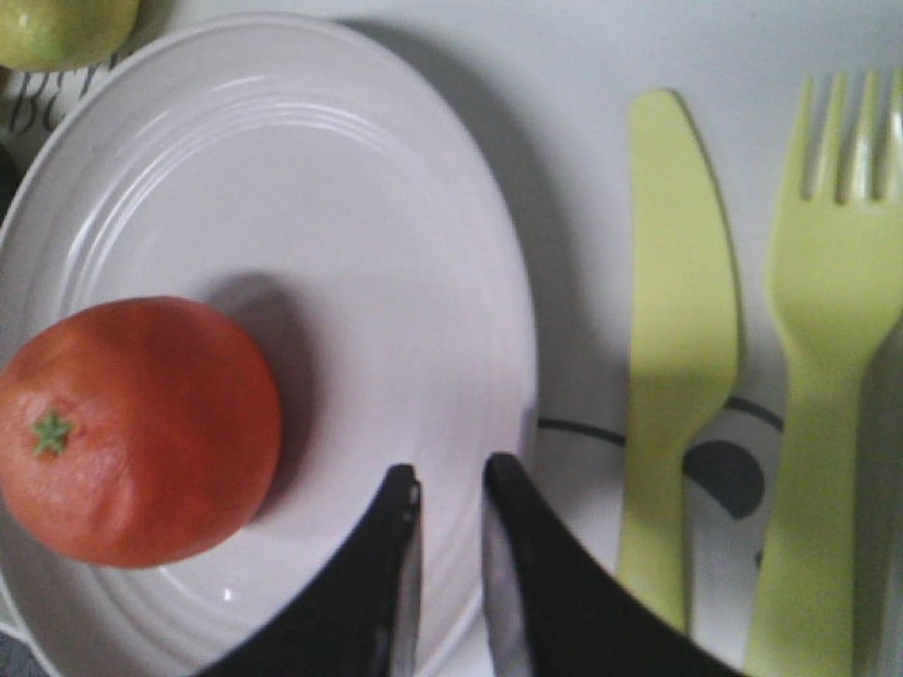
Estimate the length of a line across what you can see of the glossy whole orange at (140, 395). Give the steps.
Physical span ~ 6.5 cm
Edge pixels: (140, 298), (140, 566)
Span in the image = 566 - 298 = 268 px
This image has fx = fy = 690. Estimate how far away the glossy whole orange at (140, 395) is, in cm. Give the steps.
Distance from the camera = focal length * physical span / span in the image = 690 * 6.5 / 268 = 16.7 cm
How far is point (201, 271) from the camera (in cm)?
22.7
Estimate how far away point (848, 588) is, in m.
0.13
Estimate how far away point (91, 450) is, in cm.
15.5
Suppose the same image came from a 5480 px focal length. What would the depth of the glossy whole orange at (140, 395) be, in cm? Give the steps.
Distance from the camera = focal length * physical span / span in the image = 5480 * 6.5 / 268 = 132.9 cm
